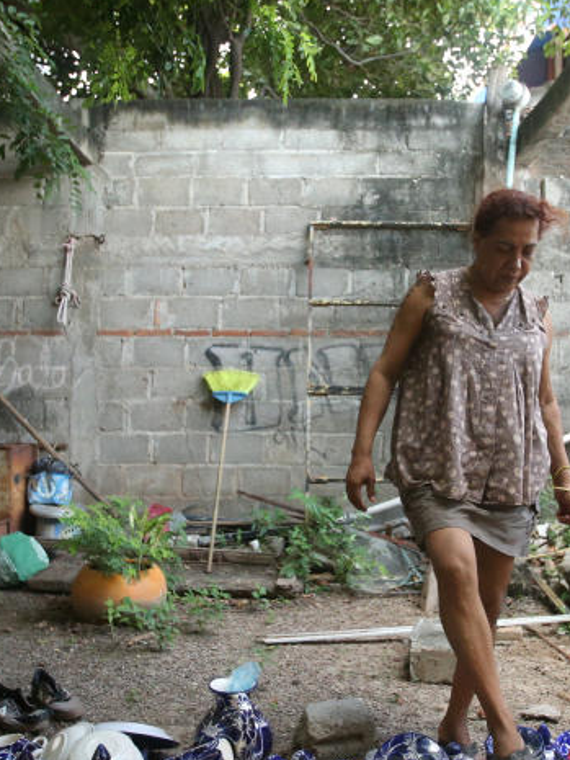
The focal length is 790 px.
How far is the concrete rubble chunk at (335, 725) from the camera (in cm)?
253.3
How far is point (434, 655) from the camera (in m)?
3.41
